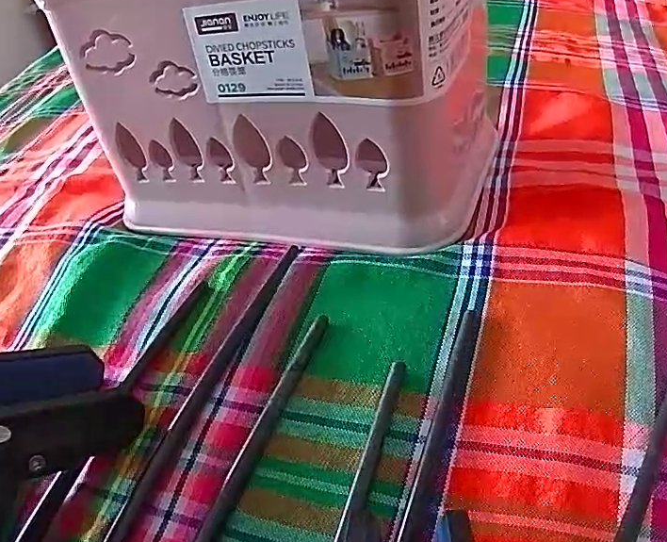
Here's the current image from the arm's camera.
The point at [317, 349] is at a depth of 16.8cm.
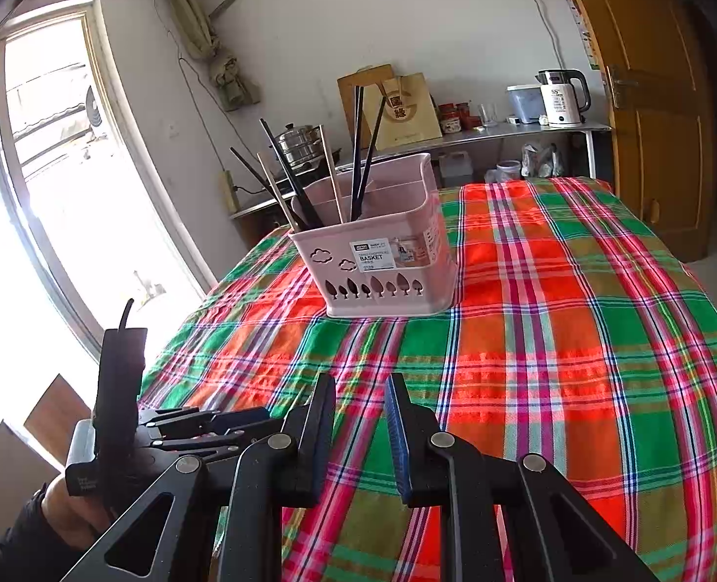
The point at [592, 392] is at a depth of 16.0cm.
